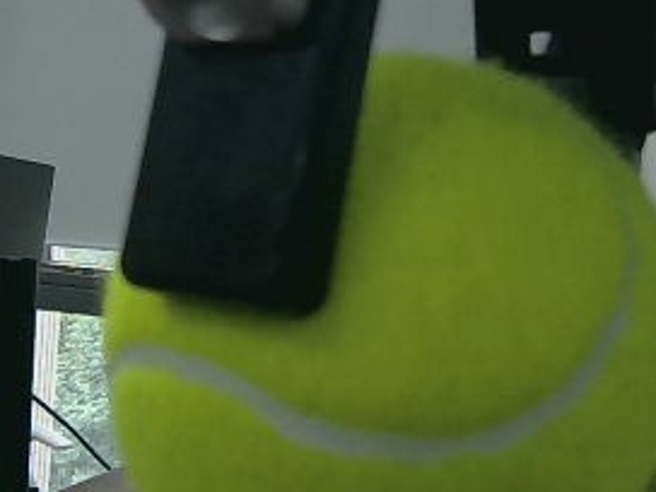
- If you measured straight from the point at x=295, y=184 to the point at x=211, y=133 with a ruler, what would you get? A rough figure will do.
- roughly 10 millimeters
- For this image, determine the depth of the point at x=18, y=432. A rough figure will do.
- 1154 millimeters or so.
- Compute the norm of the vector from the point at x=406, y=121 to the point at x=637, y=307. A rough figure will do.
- 31 millimeters or so.
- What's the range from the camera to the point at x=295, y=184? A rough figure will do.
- Roughly 104 millimeters.
